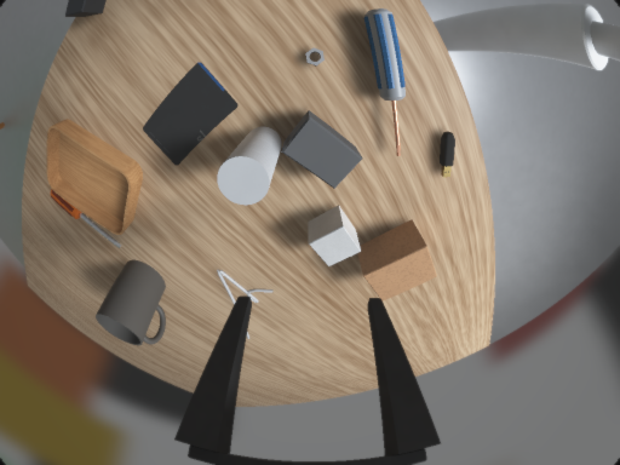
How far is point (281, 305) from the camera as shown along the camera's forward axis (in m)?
0.33

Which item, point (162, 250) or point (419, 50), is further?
point (162, 250)

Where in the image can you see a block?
(333, 236)

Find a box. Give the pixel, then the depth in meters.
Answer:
(396, 260), 0.217 meters

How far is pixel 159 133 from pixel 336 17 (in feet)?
0.59

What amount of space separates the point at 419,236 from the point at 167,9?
31.2 centimetres

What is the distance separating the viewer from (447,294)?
0.33m

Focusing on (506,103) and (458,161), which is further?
(506,103)

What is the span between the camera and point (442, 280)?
0.31 meters

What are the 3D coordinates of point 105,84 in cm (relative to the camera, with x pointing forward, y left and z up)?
(13.6, 19.6, 14.3)

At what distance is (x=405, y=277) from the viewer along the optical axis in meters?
0.23

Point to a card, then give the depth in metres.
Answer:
(189, 113), 0.168 metres

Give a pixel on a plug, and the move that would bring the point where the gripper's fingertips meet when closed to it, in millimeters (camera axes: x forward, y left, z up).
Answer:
(447, 153), offset (53, -124, 110)

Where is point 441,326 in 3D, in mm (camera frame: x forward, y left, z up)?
(400, -262, -187)

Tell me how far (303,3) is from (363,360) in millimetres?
596

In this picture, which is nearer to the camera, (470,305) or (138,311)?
(138,311)

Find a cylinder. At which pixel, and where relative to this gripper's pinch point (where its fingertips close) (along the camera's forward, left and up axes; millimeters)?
[250,167], offset (-2, 33, 75)

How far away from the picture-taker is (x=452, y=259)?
0.28 meters

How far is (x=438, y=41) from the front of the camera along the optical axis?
13.0 centimetres

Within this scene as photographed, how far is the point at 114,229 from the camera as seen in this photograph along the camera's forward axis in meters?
0.22

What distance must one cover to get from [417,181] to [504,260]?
2.17 m

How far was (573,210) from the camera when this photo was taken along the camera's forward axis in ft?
4.16

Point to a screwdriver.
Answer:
(386,59)
